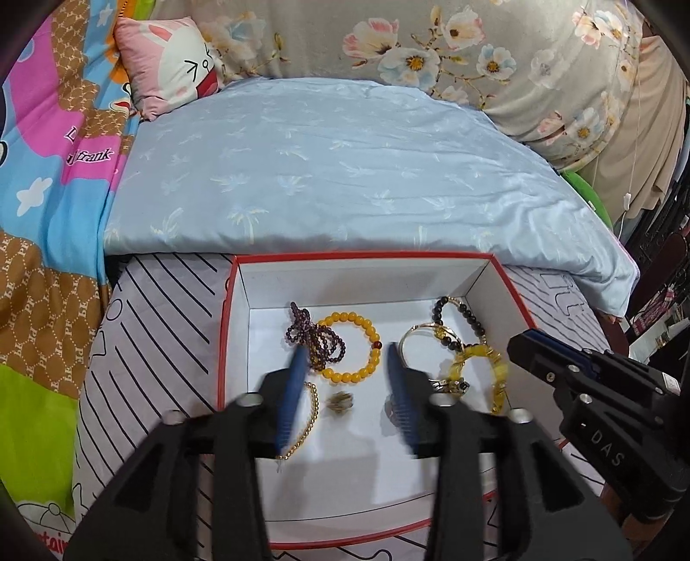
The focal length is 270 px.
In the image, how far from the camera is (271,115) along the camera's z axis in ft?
1.528

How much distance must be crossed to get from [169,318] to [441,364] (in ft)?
0.817

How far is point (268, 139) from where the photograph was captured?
37.7cm

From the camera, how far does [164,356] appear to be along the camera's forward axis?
0.587 feet

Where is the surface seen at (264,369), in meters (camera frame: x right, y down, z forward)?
(-0.063, 0.069, 0.192)

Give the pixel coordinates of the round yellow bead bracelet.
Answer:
(352, 347)

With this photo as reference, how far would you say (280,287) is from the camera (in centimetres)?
20.9

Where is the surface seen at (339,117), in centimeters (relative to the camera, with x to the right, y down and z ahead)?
(-1.3, -36.5, 51.3)

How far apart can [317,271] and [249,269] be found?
2.06 inches

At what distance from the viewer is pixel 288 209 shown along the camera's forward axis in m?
0.266

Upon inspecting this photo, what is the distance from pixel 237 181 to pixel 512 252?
357 millimetres

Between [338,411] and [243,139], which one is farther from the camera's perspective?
[243,139]

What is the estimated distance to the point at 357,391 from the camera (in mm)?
192

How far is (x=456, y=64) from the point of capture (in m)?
0.668

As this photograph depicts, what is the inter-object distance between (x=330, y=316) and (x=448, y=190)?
10.37 inches

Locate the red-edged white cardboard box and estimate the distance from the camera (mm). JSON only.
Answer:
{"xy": [242, 276], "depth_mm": 192}

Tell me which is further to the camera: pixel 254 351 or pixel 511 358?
pixel 254 351

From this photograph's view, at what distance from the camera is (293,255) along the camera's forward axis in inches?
7.54
